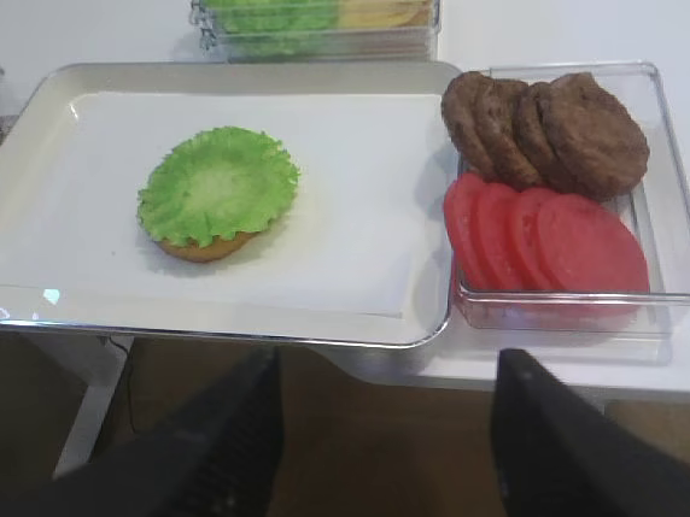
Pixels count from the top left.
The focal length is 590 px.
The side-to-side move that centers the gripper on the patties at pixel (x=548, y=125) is 10.1 cm to the right.
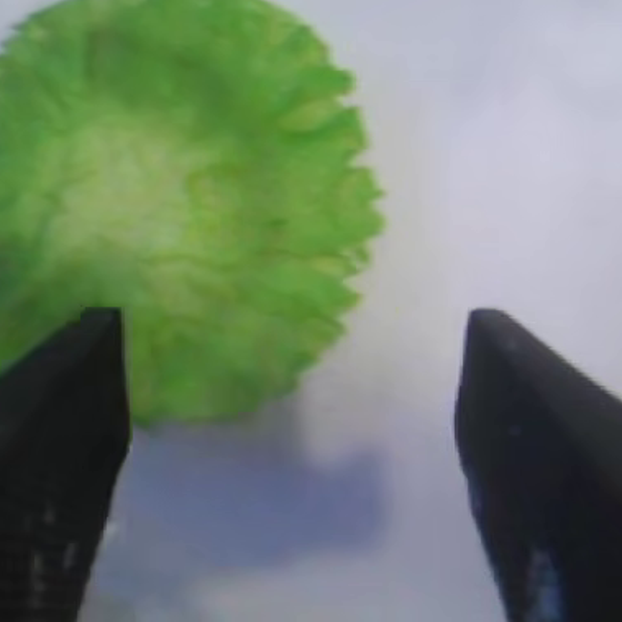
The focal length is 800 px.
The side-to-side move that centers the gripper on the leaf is 3.4 cm to the left.
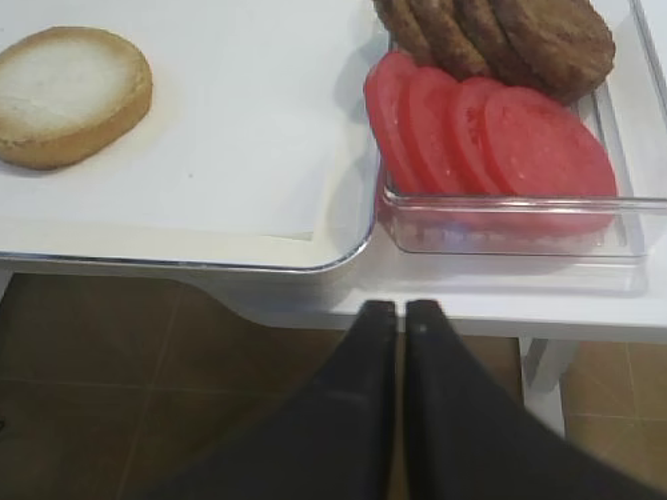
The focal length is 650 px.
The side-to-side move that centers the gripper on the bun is 17.9 cm to the left.
